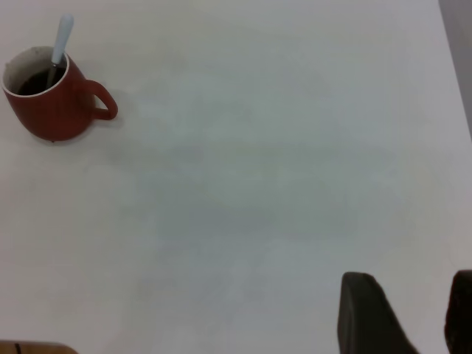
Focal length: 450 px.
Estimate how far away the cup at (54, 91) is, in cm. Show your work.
True span ≈ 8.7 cm
Edge pixels: (14, 111), (83, 77)
Span in pixels = √((83 - 14)² + (111 - 77)²) = 77 px
Depth = focal length × true span / span in pixels = 450 × 8.7 / 77 = 50.8 cm
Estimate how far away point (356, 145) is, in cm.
55.5
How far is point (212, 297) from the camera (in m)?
0.468
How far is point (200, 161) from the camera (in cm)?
54.9
